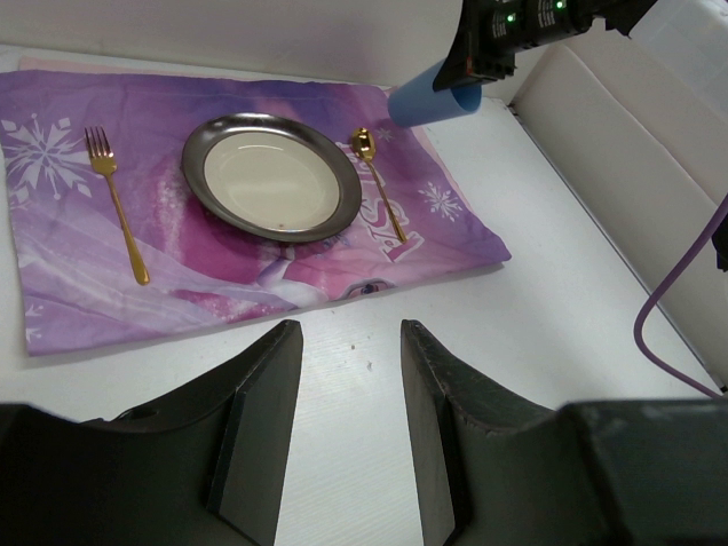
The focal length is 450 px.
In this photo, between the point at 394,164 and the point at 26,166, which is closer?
the point at 26,166

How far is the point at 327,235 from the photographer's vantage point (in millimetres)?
530

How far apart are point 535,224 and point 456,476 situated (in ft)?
2.46

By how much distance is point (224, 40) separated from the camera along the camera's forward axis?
0.66m

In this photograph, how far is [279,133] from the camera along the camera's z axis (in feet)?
2.02

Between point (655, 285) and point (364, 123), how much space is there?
1.952 ft

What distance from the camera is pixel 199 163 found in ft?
1.74

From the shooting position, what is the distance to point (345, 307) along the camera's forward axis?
0.52m

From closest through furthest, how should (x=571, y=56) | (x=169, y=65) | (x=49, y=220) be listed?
(x=49, y=220) → (x=169, y=65) → (x=571, y=56)

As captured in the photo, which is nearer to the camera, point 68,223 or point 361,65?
point 68,223

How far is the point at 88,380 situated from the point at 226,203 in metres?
0.23

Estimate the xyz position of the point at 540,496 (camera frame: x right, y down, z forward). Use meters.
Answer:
(0.016, 0.021, 0.041)

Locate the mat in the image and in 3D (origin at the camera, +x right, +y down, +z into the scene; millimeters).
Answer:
[65,274], at (-278, 1, 415)

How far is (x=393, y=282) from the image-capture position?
1.781 feet

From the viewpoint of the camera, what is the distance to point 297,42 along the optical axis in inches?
27.58

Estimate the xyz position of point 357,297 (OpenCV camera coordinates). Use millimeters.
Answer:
(-7, 29, 529)

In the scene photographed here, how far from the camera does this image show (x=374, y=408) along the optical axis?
45.8 cm

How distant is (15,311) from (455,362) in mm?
431
